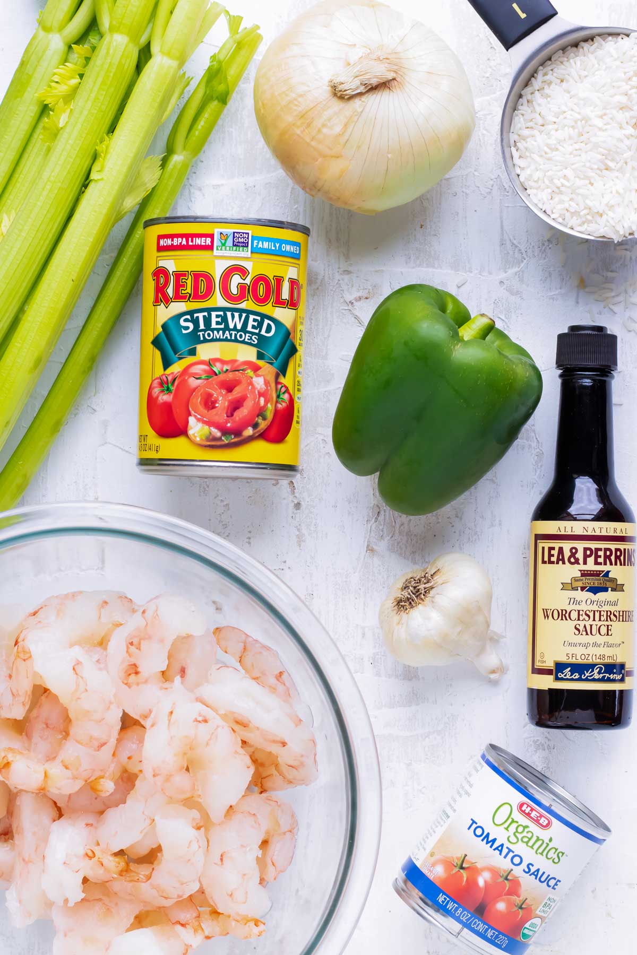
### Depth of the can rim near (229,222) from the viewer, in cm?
58.9

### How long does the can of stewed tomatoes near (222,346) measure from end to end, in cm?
11.3

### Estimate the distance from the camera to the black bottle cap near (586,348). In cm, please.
61.6

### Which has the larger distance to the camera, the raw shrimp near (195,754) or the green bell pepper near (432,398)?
green bell pepper

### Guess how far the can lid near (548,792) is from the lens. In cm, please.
60.2

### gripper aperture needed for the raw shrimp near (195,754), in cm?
3.7

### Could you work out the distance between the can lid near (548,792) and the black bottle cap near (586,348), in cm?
20.2

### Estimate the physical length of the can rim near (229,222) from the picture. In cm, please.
7.2

